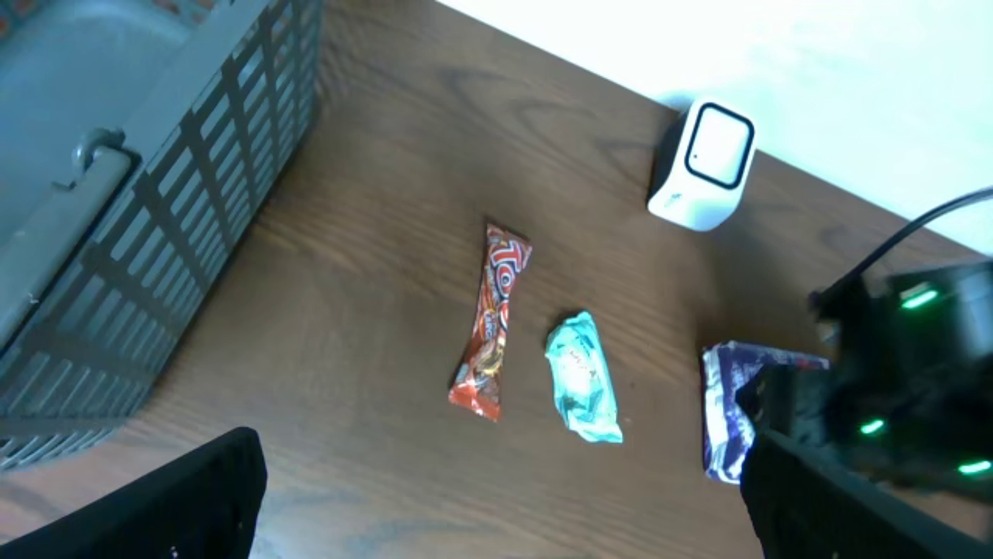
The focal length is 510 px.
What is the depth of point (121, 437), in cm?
37.2
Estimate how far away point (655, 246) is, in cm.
56.5
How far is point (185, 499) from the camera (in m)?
0.076
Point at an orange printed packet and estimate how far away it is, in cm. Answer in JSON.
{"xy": [474, 393], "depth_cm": 44.2}
